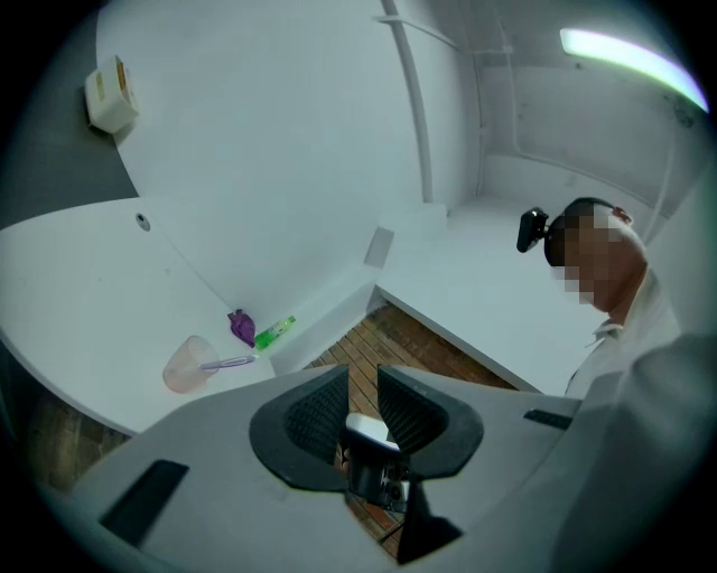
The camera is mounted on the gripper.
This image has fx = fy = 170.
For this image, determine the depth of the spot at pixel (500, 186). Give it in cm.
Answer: 123 cm
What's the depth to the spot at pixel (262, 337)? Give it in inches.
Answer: 24 in
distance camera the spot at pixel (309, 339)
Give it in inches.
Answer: 29 in
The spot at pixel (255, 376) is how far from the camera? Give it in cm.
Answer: 45 cm
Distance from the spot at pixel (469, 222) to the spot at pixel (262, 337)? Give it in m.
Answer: 1.48 m
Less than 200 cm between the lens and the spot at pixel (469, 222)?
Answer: Yes
